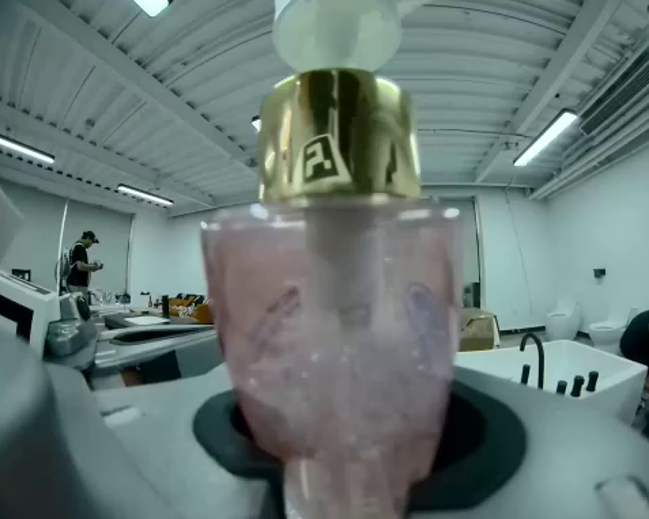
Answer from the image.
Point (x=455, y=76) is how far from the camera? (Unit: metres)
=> The depth is 1.323 metres.
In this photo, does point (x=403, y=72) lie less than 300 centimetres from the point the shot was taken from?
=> Yes.
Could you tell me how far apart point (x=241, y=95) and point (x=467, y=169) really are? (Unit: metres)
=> Roughly 3.635 metres.
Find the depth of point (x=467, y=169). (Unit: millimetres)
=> Close to 2940 millimetres.
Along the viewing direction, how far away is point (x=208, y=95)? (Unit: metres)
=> Roughly 1.777 metres from the viewpoint.
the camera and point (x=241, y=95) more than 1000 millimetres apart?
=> Yes.
